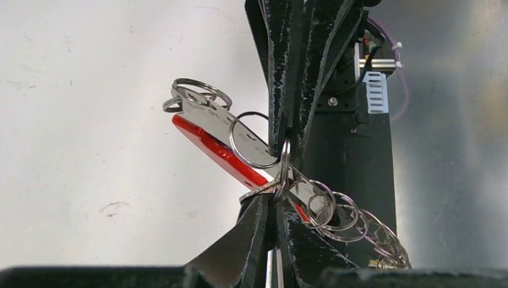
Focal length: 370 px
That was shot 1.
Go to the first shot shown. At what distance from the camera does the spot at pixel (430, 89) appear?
53.9 cm
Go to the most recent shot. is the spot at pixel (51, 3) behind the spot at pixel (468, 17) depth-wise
yes
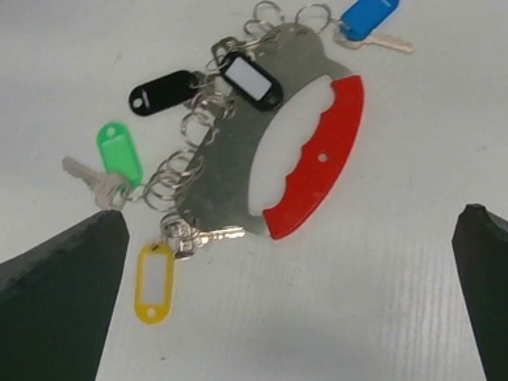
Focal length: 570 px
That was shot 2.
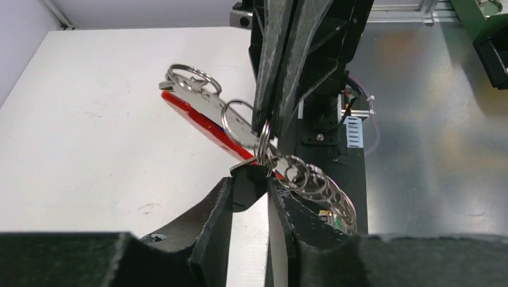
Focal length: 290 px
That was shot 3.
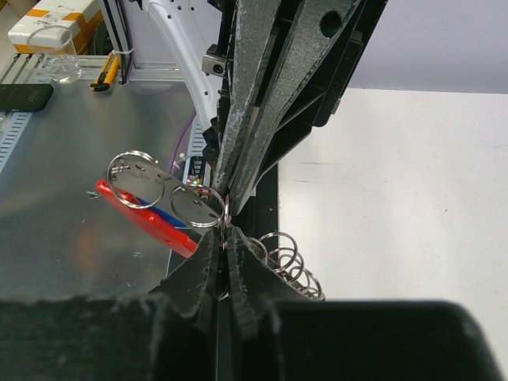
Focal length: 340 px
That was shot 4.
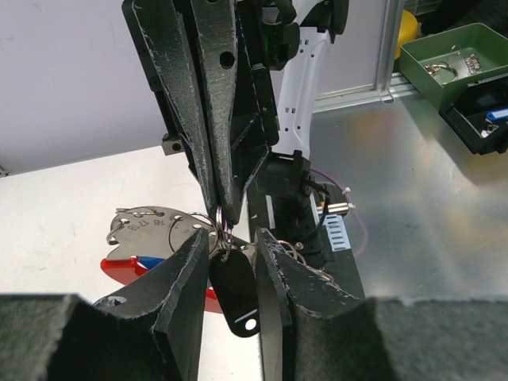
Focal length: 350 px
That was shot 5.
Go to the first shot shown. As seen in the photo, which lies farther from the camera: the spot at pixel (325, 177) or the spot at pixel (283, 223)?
the spot at pixel (325, 177)
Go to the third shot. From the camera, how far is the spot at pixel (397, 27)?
68.8 cm
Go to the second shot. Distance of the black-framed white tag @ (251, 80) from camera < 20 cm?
no
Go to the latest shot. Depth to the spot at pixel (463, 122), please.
64.1 cm
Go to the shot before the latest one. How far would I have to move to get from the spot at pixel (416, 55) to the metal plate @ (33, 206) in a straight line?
77.1 cm
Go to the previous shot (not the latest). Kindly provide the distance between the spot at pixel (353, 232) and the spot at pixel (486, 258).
19.2 cm
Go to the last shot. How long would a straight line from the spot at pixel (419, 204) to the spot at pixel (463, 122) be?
18.0 cm
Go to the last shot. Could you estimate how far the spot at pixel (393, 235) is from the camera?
57.6 cm
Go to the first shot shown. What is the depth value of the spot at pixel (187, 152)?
55.2 cm
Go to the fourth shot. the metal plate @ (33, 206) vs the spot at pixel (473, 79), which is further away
the spot at pixel (473, 79)
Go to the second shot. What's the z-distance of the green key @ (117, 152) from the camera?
37.6 cm
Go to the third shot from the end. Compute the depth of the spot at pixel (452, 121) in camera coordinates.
55.4 cm
